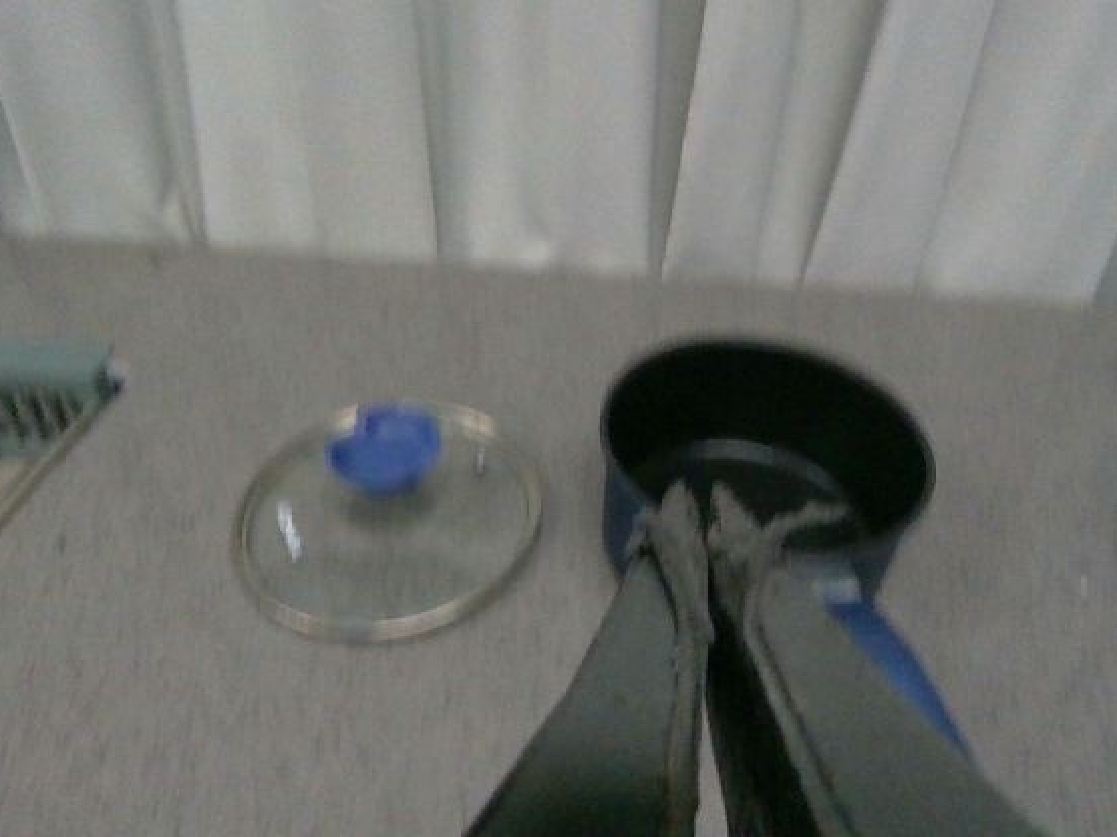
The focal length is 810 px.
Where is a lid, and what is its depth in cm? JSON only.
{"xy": [387, 520], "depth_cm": 45.9}
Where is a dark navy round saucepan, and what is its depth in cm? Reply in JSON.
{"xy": [777, 423], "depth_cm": 49.5}
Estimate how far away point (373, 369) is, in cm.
57.6
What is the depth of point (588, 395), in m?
0.563
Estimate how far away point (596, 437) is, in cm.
52.8
